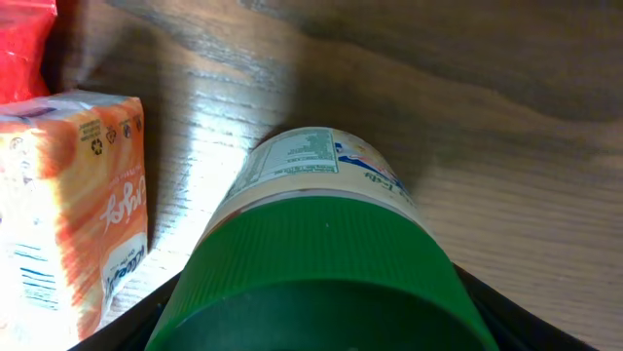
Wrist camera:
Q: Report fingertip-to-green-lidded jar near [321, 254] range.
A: 4.3 cm.
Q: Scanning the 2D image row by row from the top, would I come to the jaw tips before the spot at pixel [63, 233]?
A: No.
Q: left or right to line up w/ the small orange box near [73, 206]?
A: Left.
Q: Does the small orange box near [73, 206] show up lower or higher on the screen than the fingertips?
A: Higher.
